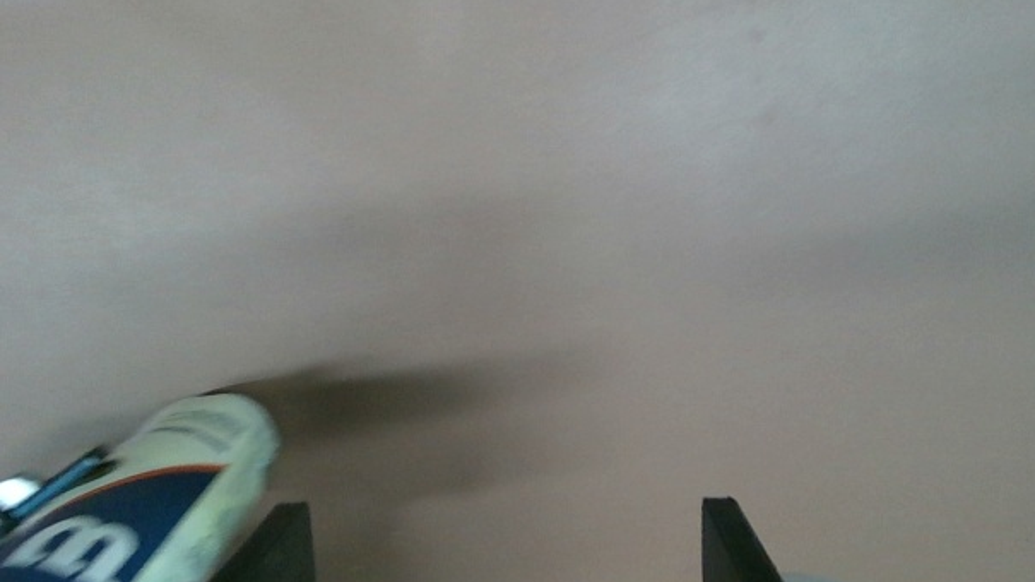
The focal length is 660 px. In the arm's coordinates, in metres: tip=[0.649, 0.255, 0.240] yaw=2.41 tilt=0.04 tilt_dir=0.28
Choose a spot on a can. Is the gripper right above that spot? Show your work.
Can: at (122, 533)
Going straight down, the gripper lands at: (538, 308)
Gap right in the image: about -0.155 m
Gap up in the image: about -0.052 m
Image right, in the arm's axes = (cos(yaw), sin(yaw)) = (cos(2.41), sin(2.41)) = (-0.744, 0.668)
Image up, in the arm's axes = (-sin(yaw), cos(yaw)) = (-0.668, -0.744)
Move = gap right * image right + gap up * image up = -0.155 * (-0.744, 0.668) + (-0.052) * (-0.668, -0.744) = (0.150, -0.065) m
Target = tip + move = (0.649, 0.255) + (0.150, -0.065) = (0.799, 0.190) m
Length of the move = sqrt(0.150^2 + (-0.065)^2) = 0.163 m
Lined up (within 0.02 m)? 0.163 >= 0.02, so no
